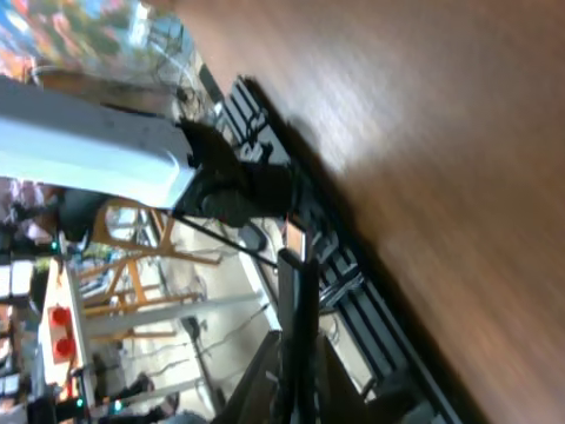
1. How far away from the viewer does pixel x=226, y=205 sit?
about 35.9 centimeters
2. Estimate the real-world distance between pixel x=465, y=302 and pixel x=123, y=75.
about 274.4 centimeters
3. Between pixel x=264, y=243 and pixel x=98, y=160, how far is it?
about 160.1 centimeters
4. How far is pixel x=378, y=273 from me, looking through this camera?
about 37.3 centimeters
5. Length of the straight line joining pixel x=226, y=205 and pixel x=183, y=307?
about 147.1 centimeters
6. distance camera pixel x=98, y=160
about 28.0 centimeters
